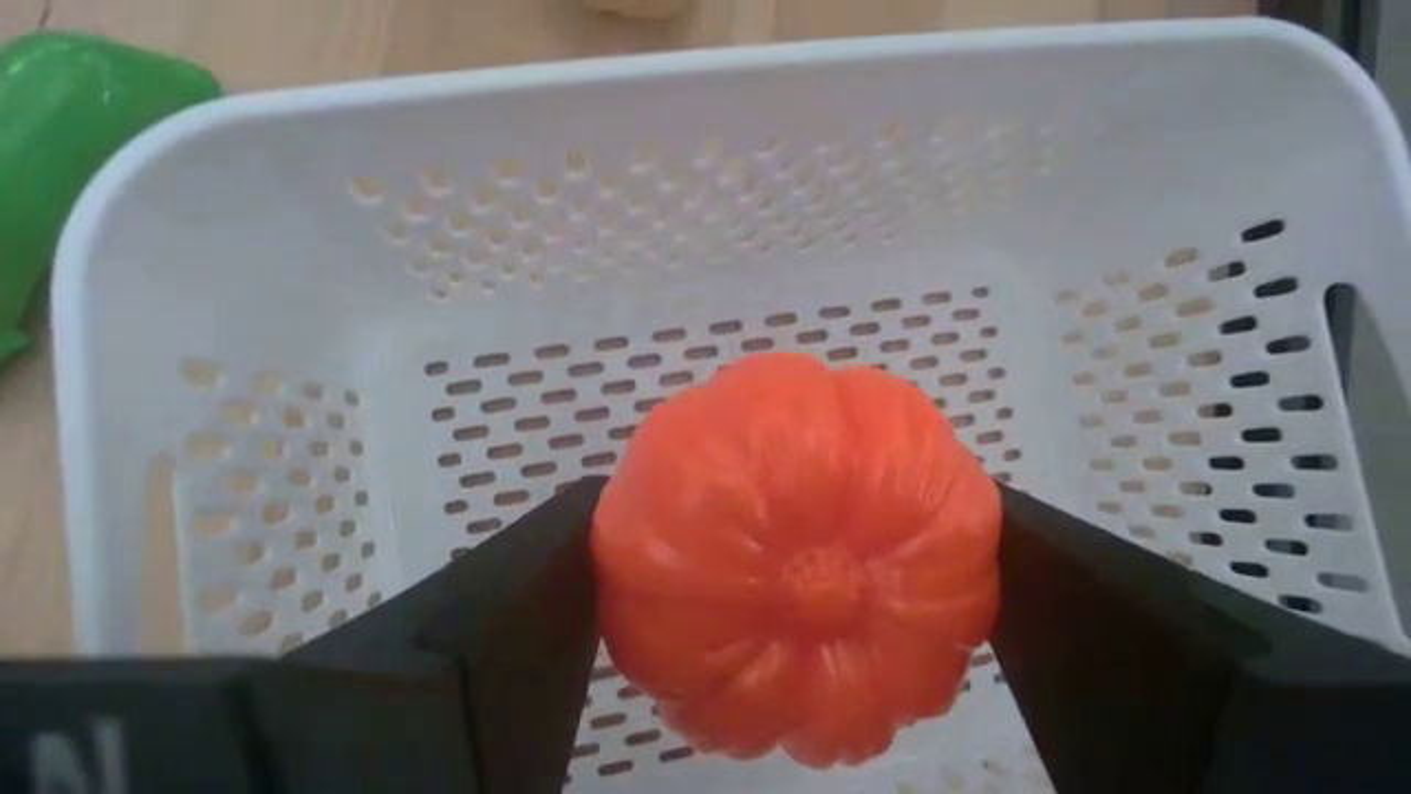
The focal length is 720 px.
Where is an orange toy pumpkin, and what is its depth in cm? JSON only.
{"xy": [796, 521], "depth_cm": 8.6}
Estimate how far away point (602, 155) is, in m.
0.116
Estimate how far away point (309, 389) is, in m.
0.133
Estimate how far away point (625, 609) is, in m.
0.088
